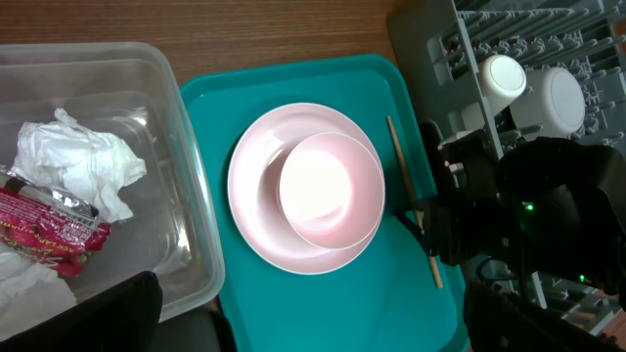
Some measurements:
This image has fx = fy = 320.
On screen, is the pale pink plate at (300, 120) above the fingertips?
yes
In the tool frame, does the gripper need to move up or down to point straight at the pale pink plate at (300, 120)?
down
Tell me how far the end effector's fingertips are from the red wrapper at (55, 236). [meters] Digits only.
0.233
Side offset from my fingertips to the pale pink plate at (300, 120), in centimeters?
1.5 left
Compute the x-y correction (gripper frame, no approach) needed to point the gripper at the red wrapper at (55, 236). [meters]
0.190 left, then 0.068 down
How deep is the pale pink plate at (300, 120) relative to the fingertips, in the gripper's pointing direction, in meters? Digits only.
0.281
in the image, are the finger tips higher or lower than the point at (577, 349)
higher
